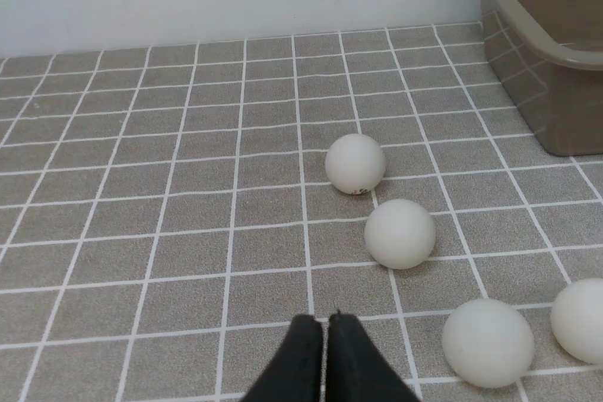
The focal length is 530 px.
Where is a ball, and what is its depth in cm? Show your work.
Pixel: (596, 312)
Edge pixels: (598, 278), (598, 364)
Size in the image = 364 - 278 = 86 px
Real size ≈ 3.9 cm
Depth = focal length * real size / size in the image = 530 * 3.9 / 86 = 24.0 cm
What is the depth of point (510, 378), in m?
0.24
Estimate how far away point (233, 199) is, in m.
0.37
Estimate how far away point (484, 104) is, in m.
0.44
